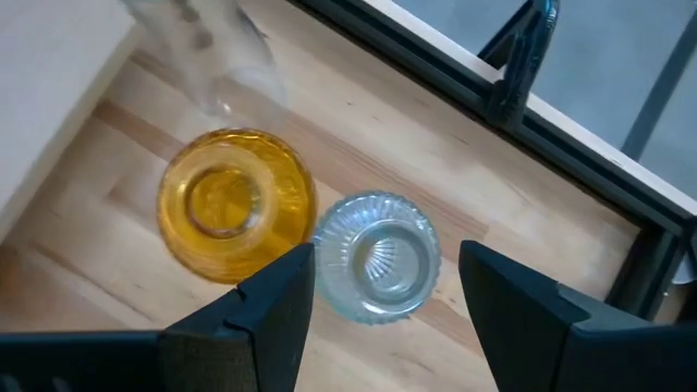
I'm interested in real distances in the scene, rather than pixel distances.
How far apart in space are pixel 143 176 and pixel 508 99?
0.807 ft

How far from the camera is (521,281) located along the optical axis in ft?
0.248

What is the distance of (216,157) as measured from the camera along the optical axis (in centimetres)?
15.1

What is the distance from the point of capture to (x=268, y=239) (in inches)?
5.82

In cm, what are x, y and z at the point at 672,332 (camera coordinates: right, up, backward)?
(3.9, -1.7, -4.3)

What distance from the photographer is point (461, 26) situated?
1190mm

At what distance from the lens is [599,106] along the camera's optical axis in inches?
48.12

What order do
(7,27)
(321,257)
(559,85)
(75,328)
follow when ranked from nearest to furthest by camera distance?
(321,257) < (7,27) < (75,328) < (559,85)

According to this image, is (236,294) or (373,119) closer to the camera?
(236,294)

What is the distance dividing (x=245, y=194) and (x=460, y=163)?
163 millimetres

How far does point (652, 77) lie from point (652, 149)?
26.4 cm

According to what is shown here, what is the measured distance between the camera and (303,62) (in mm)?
250

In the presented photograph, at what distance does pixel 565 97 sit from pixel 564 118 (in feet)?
3.765

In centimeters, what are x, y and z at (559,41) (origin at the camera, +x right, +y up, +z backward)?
(71.5, 54.3, -122.6)

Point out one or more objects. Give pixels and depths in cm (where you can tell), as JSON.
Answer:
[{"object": "ribbed clear vase", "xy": [379, 256]}, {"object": "amber vase", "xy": [235, 205], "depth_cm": 14.7}]

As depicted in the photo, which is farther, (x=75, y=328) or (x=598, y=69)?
(x=598, y=69)

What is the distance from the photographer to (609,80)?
123.5 cm

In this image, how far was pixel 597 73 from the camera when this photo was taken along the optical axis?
1232mm
